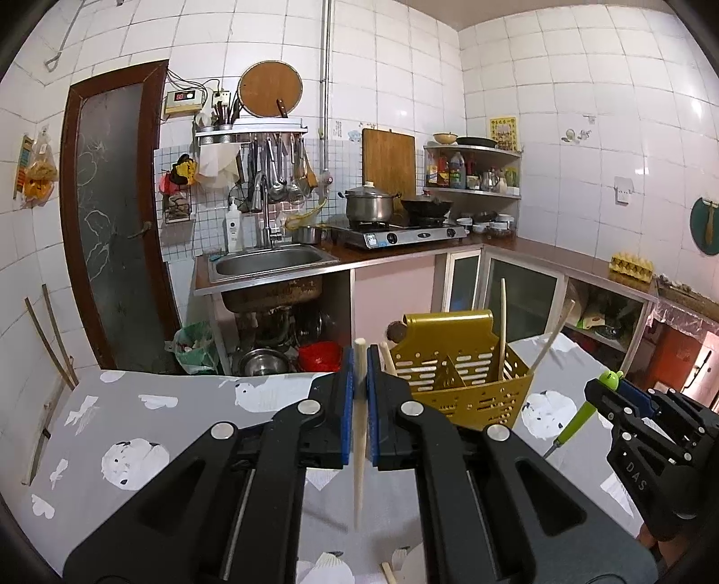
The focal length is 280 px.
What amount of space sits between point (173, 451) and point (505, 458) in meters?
0.39

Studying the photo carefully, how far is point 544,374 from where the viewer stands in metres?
0.40

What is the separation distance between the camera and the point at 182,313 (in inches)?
51.20

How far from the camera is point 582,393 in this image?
0.33 metres

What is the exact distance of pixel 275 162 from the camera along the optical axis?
1.26 m

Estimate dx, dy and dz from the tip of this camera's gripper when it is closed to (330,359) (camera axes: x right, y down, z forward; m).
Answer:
(-0.141, 0.318, 1.174)

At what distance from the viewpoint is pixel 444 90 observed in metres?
1.76

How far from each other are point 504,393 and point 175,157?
5.013 feet

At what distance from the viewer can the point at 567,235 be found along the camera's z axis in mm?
1480

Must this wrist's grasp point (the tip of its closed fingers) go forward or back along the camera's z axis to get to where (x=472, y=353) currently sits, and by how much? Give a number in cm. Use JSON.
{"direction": "forward", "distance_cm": 17.2}

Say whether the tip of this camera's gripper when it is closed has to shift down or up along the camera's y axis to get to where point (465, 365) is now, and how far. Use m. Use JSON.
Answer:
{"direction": "down", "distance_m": 0.060}

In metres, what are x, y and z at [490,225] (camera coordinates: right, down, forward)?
(0.896, -0.417, 1.727)

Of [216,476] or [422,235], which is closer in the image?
[216,476]

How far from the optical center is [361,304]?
1.24 metres

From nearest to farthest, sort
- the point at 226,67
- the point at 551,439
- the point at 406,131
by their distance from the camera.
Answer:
the point at 551,439
the point at 226,67
the point at 406,131

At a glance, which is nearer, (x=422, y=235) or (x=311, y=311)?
(x=422, y=235)

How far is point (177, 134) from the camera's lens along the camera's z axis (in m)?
1.01

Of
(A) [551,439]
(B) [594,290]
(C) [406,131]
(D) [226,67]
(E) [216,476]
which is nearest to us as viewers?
(E) [216,476]

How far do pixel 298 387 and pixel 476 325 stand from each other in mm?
277

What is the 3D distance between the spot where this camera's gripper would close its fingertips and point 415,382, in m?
0.21

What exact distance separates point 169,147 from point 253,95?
0.51 m

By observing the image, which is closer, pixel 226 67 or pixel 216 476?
pixel 216 476

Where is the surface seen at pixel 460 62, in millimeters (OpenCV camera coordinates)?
(900, -1990, 1751)

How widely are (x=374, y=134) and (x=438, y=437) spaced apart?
5.939 feet

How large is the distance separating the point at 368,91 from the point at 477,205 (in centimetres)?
121.7

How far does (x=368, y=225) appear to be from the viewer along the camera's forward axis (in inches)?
53.16

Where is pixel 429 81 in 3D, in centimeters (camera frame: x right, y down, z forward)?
(53.8, -157.0, 166.5)
